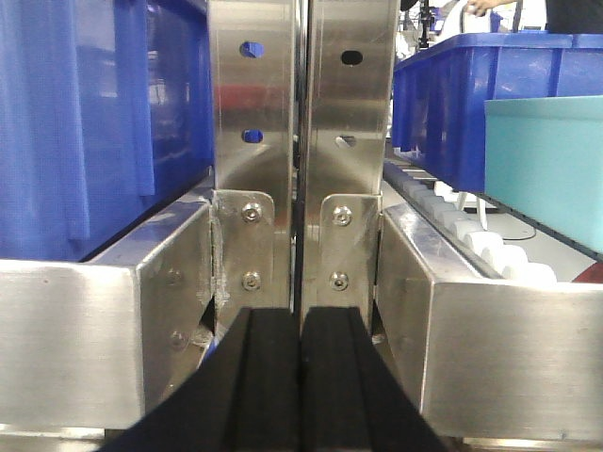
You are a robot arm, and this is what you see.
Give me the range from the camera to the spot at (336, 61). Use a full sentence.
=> The spot at (336, 61) has a depth from the camera of 0.258 m.
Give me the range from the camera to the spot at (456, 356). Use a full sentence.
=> The spot at (456, 356) has a depth from the camera of 0.180 m.
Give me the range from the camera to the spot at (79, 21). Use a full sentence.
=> The spot at (79, 21) has a depth from the camera of 0.222 m.
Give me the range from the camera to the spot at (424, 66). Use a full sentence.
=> The spot at (424, 66) has a depth from the camera of 0.658 m.
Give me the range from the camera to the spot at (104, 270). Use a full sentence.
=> The spot at (104, 270) has a depth from the camera of 0.171 m.
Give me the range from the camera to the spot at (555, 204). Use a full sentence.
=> The spot at (555, 204) has a depth from the camera of 0.372 m.
